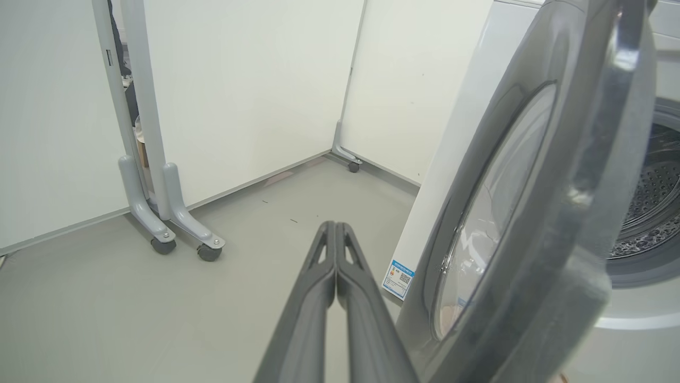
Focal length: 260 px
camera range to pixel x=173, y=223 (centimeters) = 68.1
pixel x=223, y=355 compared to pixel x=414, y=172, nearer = pixel x=223, y=355
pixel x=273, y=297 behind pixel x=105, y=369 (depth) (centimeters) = 22.0
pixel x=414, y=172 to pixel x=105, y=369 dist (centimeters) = 104.7
